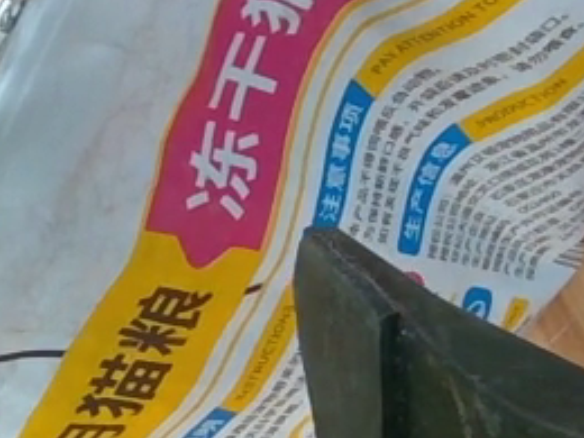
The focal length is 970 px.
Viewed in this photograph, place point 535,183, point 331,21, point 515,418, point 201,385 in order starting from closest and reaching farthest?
point 515,418
point 331,21
point 201,385
point 535,183

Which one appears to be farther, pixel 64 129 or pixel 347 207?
pixel 347 207

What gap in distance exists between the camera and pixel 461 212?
241mm

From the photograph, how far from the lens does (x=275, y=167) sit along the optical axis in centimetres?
18.8

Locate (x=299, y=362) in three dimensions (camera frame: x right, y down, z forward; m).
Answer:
(0.001, 0.031, 0.221)

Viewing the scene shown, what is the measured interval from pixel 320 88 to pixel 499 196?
74 millimetres

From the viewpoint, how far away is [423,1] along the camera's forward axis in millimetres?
183

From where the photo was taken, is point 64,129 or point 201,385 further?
point 201,385

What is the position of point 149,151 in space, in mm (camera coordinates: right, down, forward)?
(-25, -12, 165)

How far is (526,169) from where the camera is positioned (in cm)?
23.5

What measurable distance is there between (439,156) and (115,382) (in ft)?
0.290

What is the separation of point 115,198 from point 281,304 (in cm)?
5.3

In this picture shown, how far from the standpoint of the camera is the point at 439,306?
111 millimetres

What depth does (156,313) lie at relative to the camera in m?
0.183

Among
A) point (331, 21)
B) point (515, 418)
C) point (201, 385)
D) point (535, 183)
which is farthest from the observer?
point (535, 183)

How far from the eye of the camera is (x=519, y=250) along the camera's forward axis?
26.5 centimetres

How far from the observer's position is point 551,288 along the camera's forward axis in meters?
0.284

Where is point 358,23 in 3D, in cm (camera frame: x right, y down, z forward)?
(1.2, -3.7, 18.4)

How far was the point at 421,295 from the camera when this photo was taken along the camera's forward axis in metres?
0.114

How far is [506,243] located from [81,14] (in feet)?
0.485

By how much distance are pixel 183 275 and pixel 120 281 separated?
13 mm
